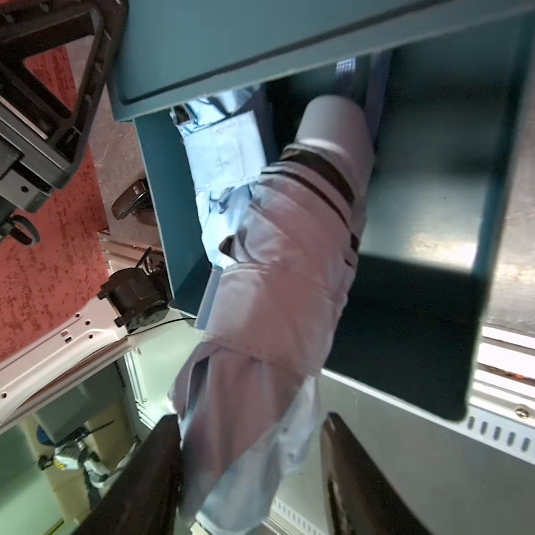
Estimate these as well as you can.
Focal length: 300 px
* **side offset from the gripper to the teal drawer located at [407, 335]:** Right: 8.7 centimetres
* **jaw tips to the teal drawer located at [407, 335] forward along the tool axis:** 6.8 centimetres
